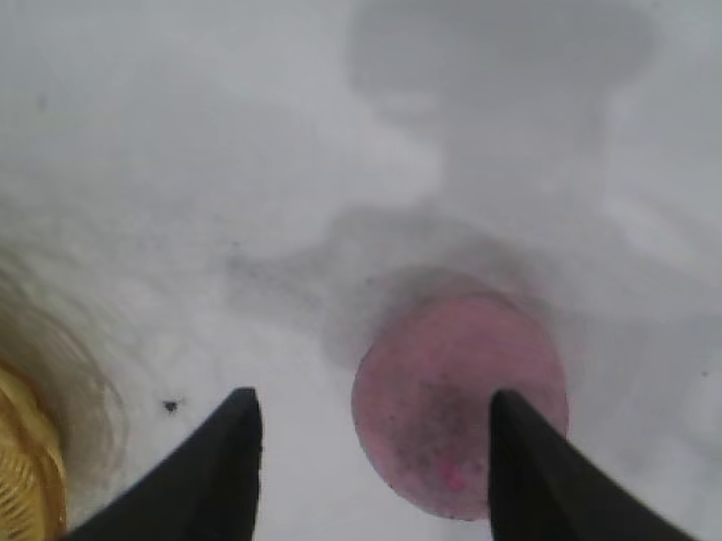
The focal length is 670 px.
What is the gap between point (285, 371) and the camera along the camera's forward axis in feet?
0.758

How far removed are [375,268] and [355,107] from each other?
51mm

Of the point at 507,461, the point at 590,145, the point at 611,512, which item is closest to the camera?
the point at 611,512

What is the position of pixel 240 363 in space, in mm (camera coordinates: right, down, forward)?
(-41, 32, 232)

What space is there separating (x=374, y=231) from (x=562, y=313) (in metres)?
0.064

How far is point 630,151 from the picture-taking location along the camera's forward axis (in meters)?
0.192

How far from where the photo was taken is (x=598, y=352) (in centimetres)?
20.9

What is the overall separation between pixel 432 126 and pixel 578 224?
53mm

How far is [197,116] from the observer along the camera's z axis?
0.702 feet

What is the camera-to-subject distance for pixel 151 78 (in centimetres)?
21.4

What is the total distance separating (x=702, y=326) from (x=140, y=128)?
184 millimetres

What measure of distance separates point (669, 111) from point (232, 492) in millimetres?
156

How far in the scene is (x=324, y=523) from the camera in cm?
24.5

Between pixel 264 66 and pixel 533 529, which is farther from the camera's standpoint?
pixel 264 66

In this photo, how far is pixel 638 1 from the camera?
0.182m

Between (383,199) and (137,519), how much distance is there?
14.4 centimetres

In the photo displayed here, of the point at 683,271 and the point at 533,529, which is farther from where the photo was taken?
the point at 683,271

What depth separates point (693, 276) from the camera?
19.8 cm

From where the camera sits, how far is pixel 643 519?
81 mm

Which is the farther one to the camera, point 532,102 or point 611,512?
point 532,102

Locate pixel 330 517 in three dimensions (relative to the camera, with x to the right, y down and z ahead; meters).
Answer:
(-0.011, 0.088, 0.244)

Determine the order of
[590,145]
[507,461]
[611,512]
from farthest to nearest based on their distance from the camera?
1. [590,145]
2. [507,461]
3. [611,512]

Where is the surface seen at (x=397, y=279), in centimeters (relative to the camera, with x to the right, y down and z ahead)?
(1.2, 0.3, 21.6)
